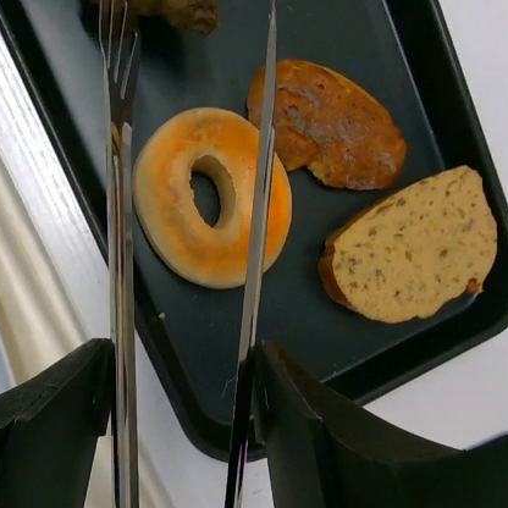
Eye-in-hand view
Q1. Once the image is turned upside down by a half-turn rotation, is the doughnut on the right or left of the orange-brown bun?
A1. right

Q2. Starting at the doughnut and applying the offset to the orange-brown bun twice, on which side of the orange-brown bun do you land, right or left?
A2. right

